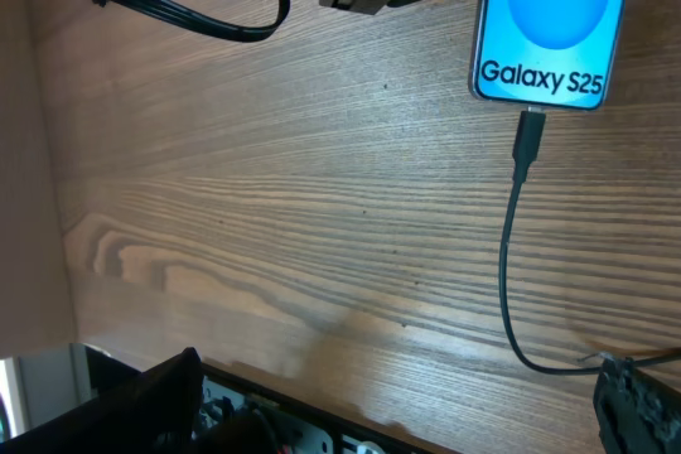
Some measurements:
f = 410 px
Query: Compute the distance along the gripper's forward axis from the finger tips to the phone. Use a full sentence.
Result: To be level with the phone, the gripper must still advance 12.2 centimeters.
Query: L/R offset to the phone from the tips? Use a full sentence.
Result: The off-center distance of the phone from the gripper centerline is 6.3 centimeters right.
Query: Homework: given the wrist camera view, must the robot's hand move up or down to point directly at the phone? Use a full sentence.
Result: In the camera picture, the jaws need to travel toward the phone by going up.
